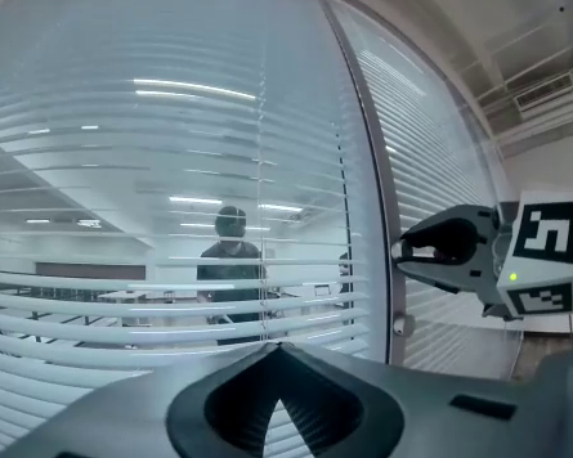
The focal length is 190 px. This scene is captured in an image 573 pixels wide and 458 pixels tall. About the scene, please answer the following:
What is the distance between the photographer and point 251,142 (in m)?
0.20

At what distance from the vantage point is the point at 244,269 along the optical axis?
0.18 meters

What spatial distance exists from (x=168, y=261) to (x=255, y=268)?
80 mm

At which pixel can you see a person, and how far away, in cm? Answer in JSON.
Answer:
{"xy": [231, 254], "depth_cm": 17.6}

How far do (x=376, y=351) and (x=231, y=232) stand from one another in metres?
0.23

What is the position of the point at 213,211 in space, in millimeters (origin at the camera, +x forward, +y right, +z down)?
(177, -69, -17)

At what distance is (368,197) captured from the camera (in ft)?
0.83

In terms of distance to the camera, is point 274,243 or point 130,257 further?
point 274,243

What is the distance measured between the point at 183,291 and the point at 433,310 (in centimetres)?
41.7

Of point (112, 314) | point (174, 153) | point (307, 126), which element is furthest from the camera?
point (307, 126)

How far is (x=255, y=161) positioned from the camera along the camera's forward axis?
20.2 centimetres

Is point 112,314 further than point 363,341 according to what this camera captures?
No

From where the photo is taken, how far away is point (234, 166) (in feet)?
0.63

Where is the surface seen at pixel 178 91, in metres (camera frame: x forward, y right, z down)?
(0.179, -0.117, -0.156)

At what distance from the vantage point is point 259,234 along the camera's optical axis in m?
0.19

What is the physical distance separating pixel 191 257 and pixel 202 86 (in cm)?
19.6

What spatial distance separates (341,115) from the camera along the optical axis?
27.9 cm

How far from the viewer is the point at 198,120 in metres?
0.18
